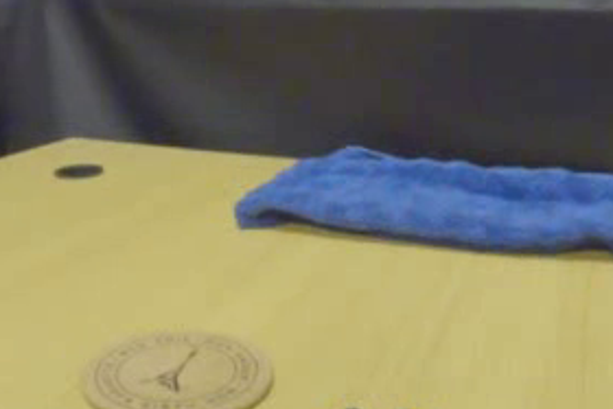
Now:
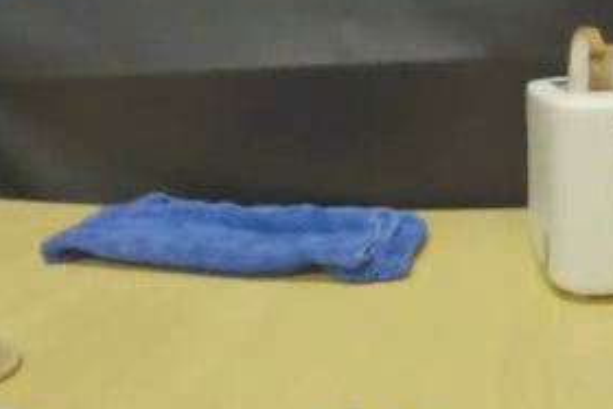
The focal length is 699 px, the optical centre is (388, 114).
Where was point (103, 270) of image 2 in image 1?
[320, 238]
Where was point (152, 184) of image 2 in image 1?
[343, 134]
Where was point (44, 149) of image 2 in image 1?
[203, 87]
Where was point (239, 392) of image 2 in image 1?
[599, 408]
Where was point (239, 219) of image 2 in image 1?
[479, 183]
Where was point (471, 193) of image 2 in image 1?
out of view
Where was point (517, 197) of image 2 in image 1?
out of view
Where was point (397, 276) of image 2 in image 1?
out of view
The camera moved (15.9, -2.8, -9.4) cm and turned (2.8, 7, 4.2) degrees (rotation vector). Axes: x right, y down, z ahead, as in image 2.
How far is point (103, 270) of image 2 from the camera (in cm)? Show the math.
Match in image 1: (320, 238)
Lens distortion: too large to triangulate
Depth by eye ≈ 60.8 cm
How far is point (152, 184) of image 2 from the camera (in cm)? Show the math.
Match in image 1: (343, 134)
Lens distortion: too large to triangulate
Depth by eye ≈ 85.6 cm
